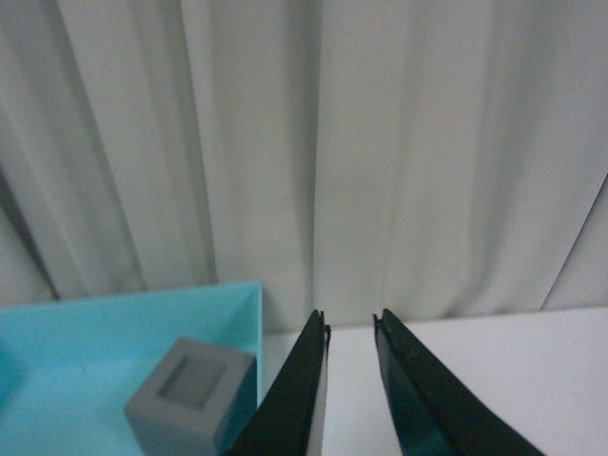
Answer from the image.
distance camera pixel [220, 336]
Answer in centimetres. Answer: About 46.8 cm
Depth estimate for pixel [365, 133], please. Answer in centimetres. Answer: About 34.4 cm
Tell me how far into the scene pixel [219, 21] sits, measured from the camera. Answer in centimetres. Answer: About 29.6 cm
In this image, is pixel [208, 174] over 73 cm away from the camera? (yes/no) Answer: No
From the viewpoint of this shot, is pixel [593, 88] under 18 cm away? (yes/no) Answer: No
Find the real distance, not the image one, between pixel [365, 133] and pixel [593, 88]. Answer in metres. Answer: About 0.208 m
